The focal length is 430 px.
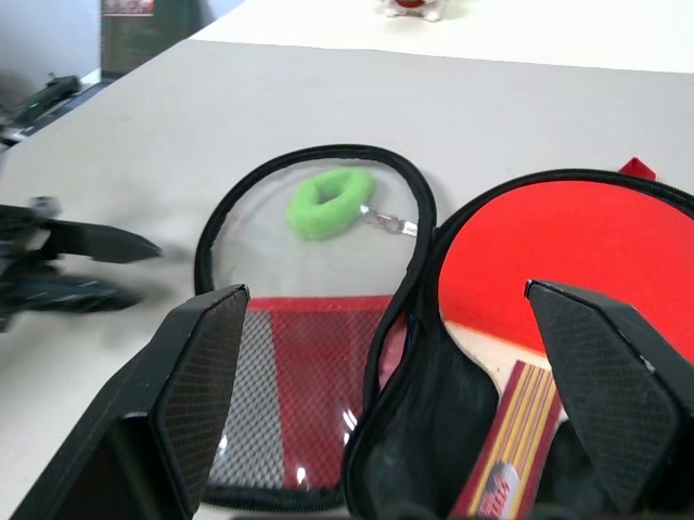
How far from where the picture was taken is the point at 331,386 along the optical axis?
237mm

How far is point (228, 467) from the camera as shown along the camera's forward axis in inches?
8.71

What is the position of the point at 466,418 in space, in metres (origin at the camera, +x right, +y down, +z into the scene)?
(0.061, 0.077, 0.207)

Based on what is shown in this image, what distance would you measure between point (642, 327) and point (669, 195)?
259mm

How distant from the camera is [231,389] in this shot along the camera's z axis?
0.307 feet

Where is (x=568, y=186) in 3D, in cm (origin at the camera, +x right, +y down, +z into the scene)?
(15.4, -4.9, 28.8)

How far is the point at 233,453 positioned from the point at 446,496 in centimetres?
11.0

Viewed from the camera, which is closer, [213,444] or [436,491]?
[213,444]

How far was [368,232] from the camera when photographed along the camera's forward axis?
0.317 metres

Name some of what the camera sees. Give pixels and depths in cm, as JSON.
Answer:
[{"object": "small green ball", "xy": [330, 202], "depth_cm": 31.9}]

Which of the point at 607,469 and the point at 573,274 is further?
the point at 573,274

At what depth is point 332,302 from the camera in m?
0.274

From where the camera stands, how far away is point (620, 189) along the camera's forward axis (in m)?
0.278

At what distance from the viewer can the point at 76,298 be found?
0.253 m

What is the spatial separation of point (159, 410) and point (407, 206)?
281 mm

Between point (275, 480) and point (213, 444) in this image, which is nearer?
point (213, 444)

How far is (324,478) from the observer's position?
8.26 inches

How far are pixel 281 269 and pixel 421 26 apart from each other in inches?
16.49
